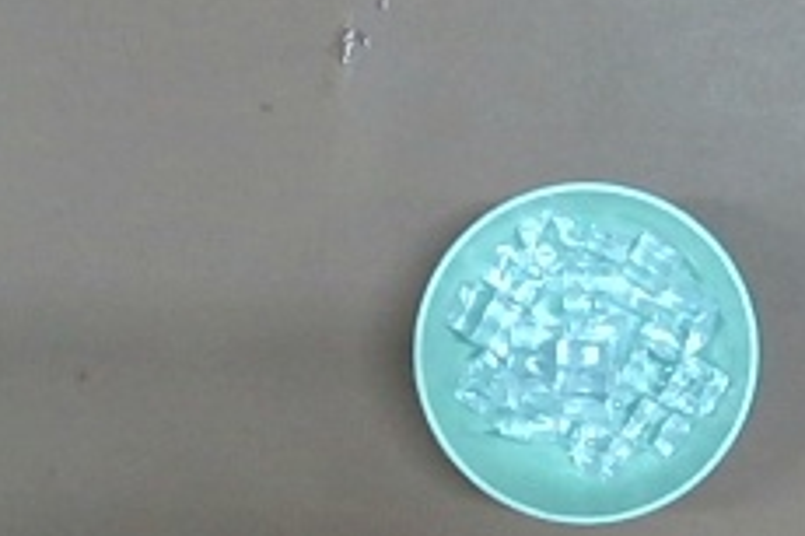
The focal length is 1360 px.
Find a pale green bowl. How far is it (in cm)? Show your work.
Position in the image: (442, 369)
Endpoints: (414, 353), (761, 353)
Apparent size = 761 - 414 = 347 px
Real size: about 13.6 cm
Depth = focal length * real size / apparent size = 1360 * 13.6 / 347 = 53.3 cm
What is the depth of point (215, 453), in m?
0.59
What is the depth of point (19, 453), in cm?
59.2
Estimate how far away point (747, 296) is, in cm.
57.2
